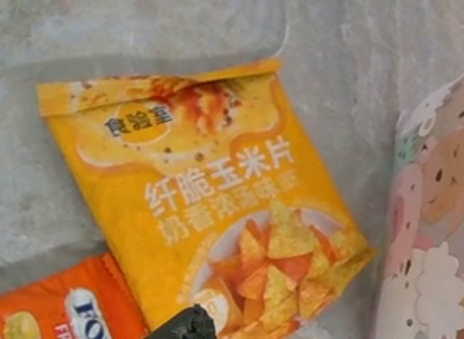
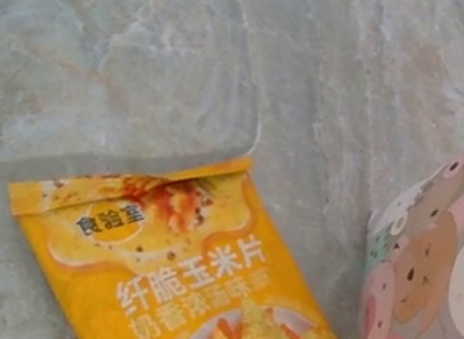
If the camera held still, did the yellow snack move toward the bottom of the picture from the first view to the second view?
Yes
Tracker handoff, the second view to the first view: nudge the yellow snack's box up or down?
Up
